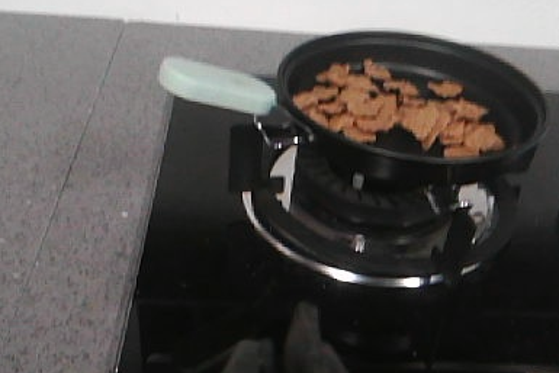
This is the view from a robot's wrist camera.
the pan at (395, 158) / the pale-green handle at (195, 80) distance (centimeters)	11.1
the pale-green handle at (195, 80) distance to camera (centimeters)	35.4
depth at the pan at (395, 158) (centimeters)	37.5
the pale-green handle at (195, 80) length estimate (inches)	2.5
